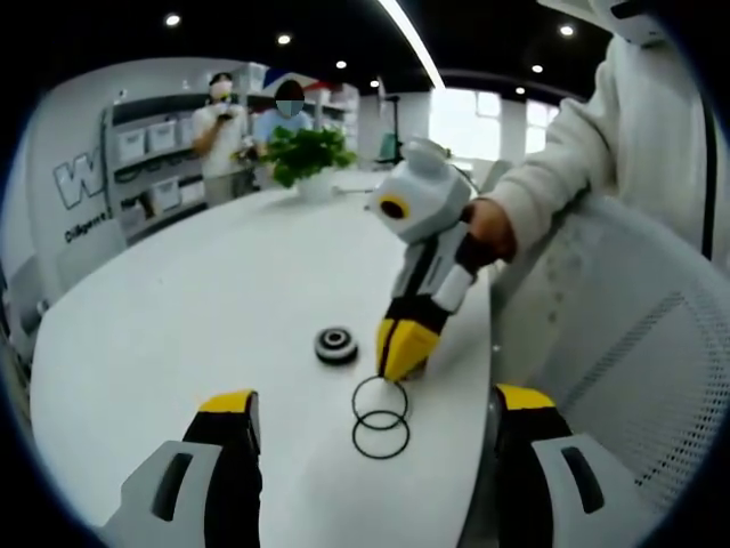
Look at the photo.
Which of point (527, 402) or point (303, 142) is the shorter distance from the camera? Point (527, 402)
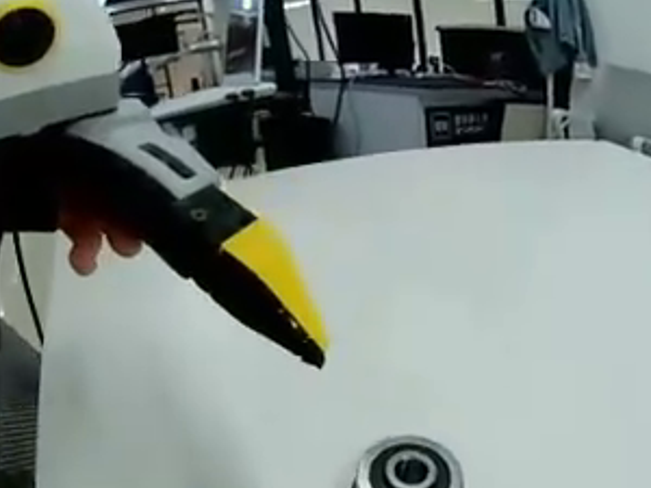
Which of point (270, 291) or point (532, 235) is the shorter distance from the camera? Point (270, 291)
